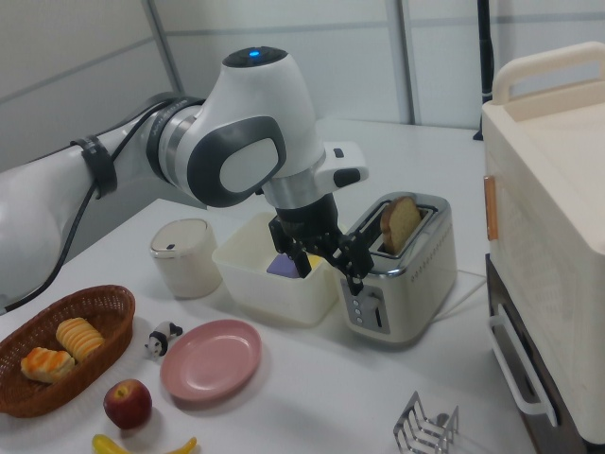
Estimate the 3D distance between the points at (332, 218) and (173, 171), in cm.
21.5
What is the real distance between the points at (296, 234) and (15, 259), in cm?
33.7
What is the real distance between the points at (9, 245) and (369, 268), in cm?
42.9
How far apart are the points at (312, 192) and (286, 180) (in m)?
0.036
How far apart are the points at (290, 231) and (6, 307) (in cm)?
33.6
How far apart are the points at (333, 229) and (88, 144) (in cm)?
30.4
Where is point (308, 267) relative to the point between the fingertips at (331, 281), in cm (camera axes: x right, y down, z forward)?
-3.2, -1.8, 2.5
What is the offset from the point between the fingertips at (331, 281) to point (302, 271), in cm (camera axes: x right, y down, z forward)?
-4.0, -1.2, 1.7
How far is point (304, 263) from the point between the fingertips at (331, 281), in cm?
4.8
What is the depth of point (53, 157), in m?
0.585
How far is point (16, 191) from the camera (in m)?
0.489
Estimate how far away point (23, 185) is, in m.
0.502
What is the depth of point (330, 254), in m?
0.744
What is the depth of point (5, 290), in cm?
47.3
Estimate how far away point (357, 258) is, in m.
0.722
